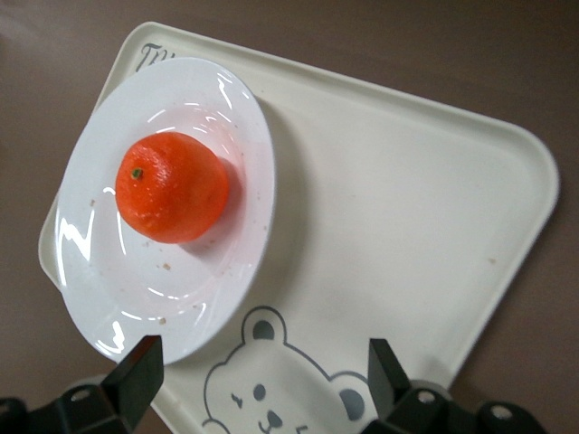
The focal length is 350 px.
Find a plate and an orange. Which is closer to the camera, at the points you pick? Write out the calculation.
Plate: pixel (129, 287), depth ≈ 28.4 cm
Orange: pixel (172, 185), depth ≈ 21.5 cm
Depths: 21.5 < 28.4
Answer: orange
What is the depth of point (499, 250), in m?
0.168
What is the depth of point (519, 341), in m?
0.163
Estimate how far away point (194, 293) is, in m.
0.252
